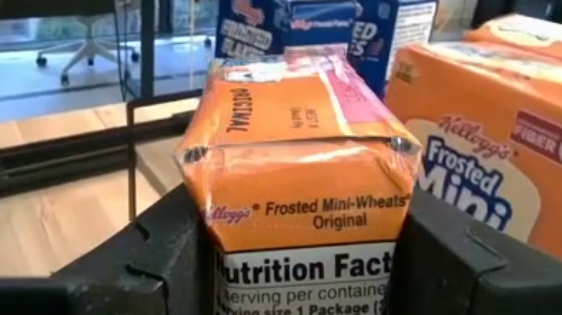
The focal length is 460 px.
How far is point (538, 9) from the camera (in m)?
2.987
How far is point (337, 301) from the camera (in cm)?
7.8
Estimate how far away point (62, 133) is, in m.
0.621
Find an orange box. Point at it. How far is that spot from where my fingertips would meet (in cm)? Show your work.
Where the fingertips would meet: at (296, 179), depth ≈ 10.9 cm
Orange box: at (293, 200), depth ≈ 7.5 cm
Ahead = object depth - fingertip depth = 7.5 - 10.9 = -3.4 cm
Right of the fingertips ≈ -0.4 cm
Down from the fingertips ≈ -0.2 cm
Straight-line distance = √(ahead² + right² + down²) = √((-3.4)² + (-0.4)² + (-0.2)²) = 3.4 cm
